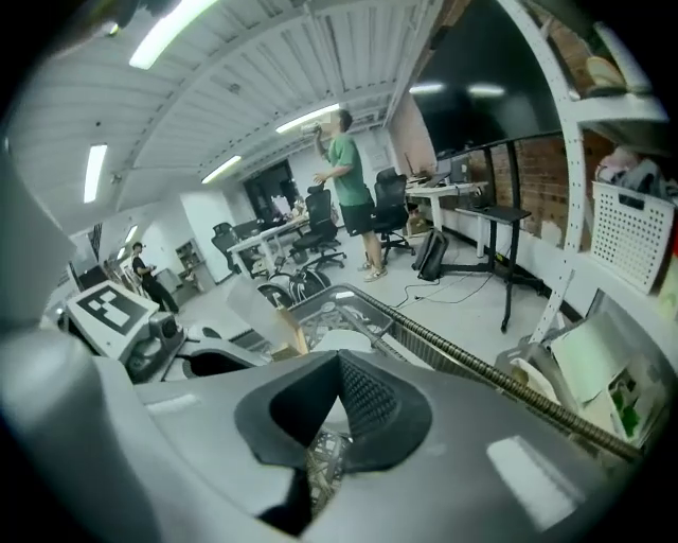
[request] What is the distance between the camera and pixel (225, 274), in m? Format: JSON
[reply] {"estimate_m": 3.56}
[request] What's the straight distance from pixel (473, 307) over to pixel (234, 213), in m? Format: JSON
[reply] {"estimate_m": 5.46}
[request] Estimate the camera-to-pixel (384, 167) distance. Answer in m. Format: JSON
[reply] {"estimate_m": 3.90}
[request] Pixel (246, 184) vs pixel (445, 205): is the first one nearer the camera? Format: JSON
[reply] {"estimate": false}
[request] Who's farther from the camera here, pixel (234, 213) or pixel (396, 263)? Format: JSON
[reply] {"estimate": "pixel (234, 213)"}
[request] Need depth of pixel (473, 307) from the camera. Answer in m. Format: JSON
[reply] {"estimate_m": 0.93}
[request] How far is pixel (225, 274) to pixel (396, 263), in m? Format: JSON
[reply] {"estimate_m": 3.98}
